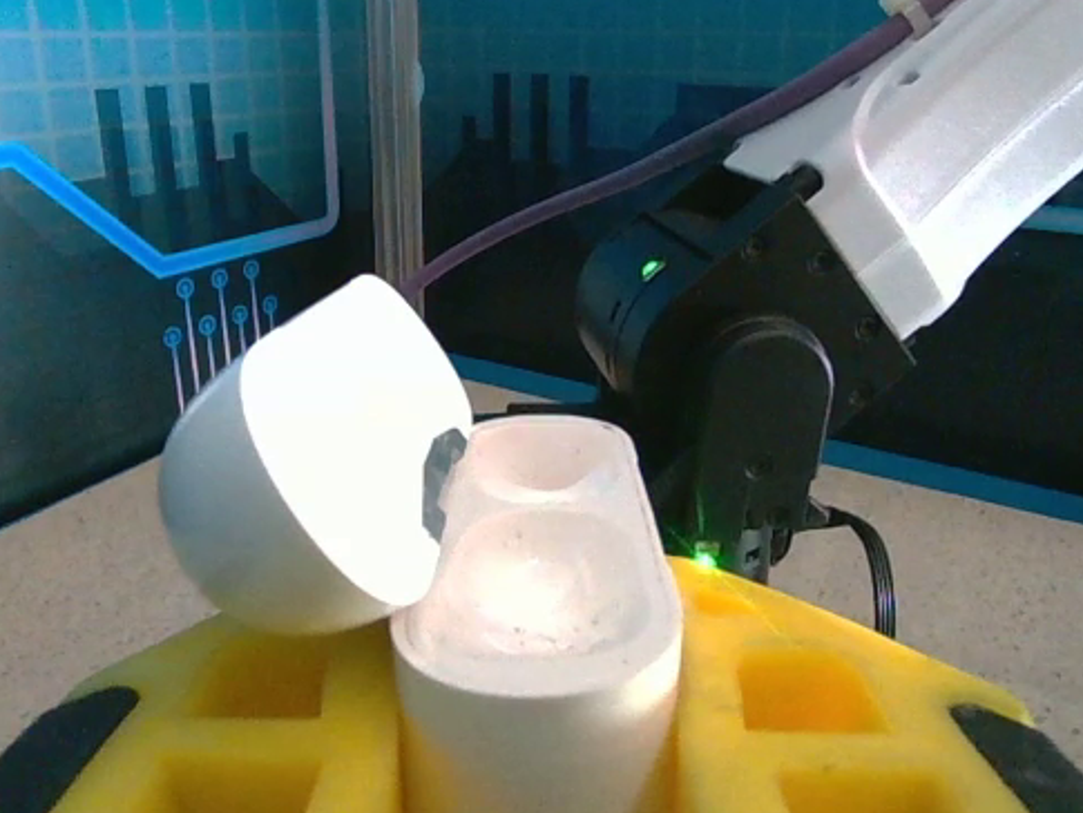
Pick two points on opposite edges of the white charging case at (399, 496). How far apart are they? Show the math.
Physical size ≈ 4.3 cm
Edges: (259, 342), (660, 783)
Size in the image = √((660 − 259)² + (783 − 342)²) = 596 px
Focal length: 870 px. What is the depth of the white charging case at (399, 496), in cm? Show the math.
Depth = focal length × physical size / size in the image = 870 × 4.3 / 596 = 6.3 cm
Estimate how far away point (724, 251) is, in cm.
20.4
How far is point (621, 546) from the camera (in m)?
0.07
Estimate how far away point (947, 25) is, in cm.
22.4
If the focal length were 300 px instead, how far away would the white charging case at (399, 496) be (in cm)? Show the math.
Depth = focal length × physical size / size in the image = 300 × 4.3 / 596 = 2.2 cm
